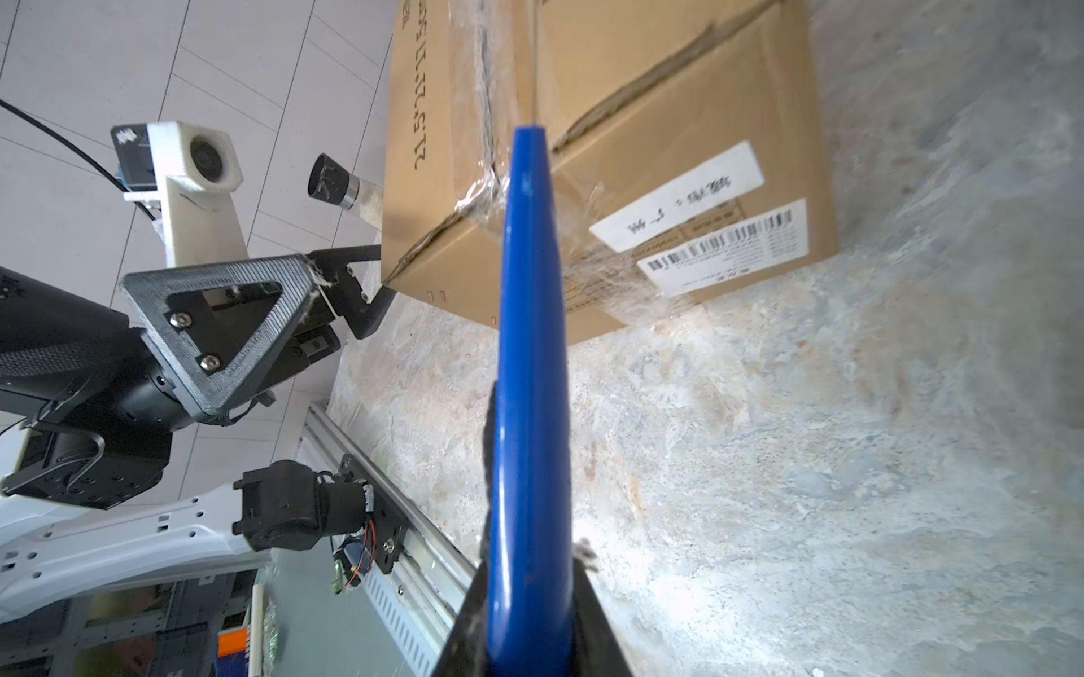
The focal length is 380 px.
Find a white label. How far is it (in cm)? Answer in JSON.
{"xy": [720, 179], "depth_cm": 15.5}
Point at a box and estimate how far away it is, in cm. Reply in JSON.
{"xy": [679, 114], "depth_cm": 12.7}
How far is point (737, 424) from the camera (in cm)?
25.1
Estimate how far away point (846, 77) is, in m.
0.245
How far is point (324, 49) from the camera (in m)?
0.642
